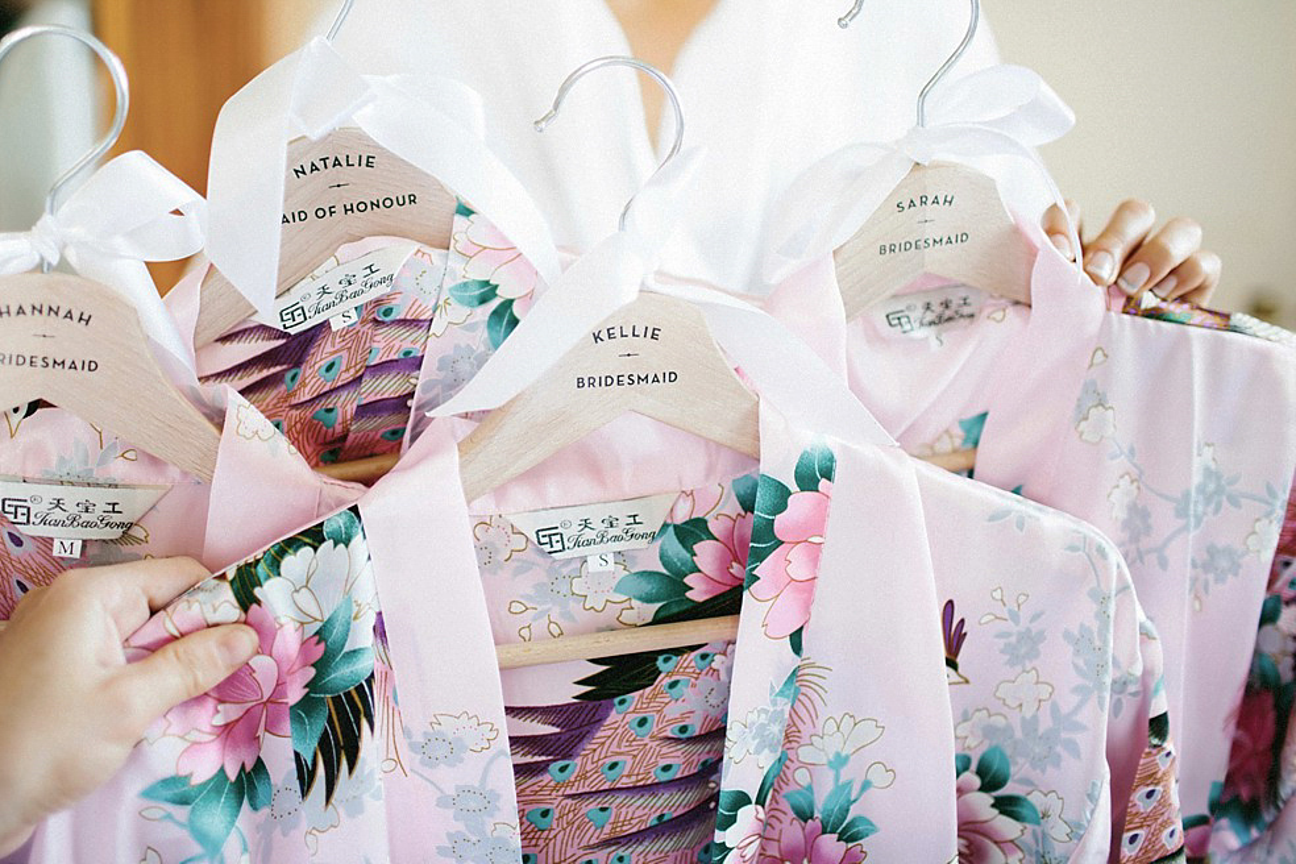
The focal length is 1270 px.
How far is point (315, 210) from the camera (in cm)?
46.5
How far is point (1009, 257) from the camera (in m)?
0.52
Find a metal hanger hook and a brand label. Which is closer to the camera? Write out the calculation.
Metal hanger hook: at (113, 81), depth: about 40.2 cm
Brand label: at (70, 506), depth: about 44.7 cm
Comparison: 40.2 < 44.7
Closer to the camera: metal hanger hook
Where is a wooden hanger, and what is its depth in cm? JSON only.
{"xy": [62, 340], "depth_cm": 43.0}
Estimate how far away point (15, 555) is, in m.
0.45
